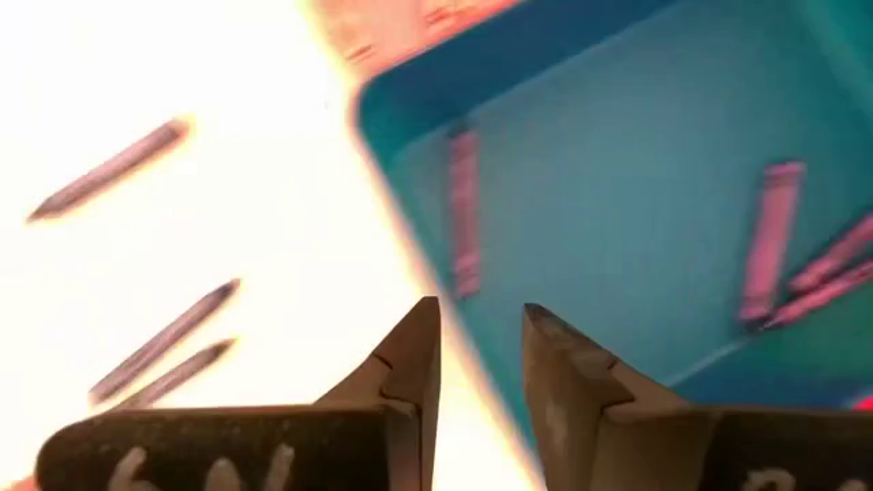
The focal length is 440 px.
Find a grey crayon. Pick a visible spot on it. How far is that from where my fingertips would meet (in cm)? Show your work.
Where the fingertips would meet: pixel (482, 323), depth ≈ 10.9 cm
Grey crayon: pixel (146, 355), depth ≈ 21.8 cm
Ahead = object depth − fingertip depth = 21.8 − 10.9 = 10.9 cm
Right of the fingertips ≈ -15.6 cm
Down from the fingertips ≈ 3.5 cm
Distance = √(ahead² + right² + down²) = √(10.9² + (-15.6)² + 3.5²) = 19.3 cm
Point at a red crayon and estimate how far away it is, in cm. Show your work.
Pixel: (783, 175)
Opposite edges: (752, 320), (786, 163)
Apparent size = √((786 − 752)² + (320 − 163)²) = 161 px
Physical size ≈ 8.2 cm
Depth = focal length × physical size ÷ apparent size = 440 × 8.2 ÷ 161 = 22.4 cm
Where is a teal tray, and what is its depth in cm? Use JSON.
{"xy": [634, 101], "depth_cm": 22.7}
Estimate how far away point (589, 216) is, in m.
0.223
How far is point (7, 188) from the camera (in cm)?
22.8
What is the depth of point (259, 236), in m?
0.224
